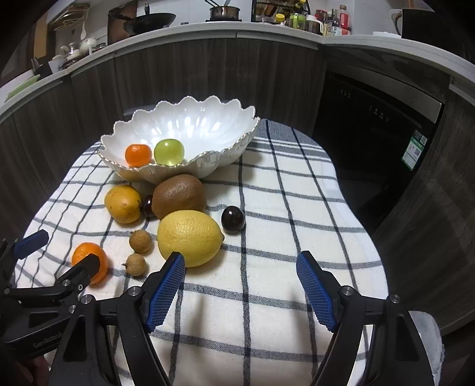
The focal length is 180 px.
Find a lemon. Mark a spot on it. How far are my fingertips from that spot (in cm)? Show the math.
Where the fingertips would meet: pixel (242, 254), depth ~ 12.9 cm
Lemon: pixel (192, 233), depth ~ 14.6 cm
Ahead = object depth - fingertip depth = 14.6 - 12.9 = 1.7 cm
Right of the fingertips ~ -4.1 cm
Down from the fingertips ~ -1.2 cm
Total distance = sqrt(ahead**2 + right**2 + down**2) = sqrt(1.7**2 + (-4.1)**2 + (-1.2)**2) = 4.6 cm
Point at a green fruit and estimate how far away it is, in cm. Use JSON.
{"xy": [169, 152], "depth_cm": 24.2}
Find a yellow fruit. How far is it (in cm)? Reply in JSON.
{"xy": [122, 200], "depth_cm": 18.6}
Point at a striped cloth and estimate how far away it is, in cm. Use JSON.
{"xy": [241, 322], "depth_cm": 13.6}
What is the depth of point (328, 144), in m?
0.669
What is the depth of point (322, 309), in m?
0.070
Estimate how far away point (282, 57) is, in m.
0.577
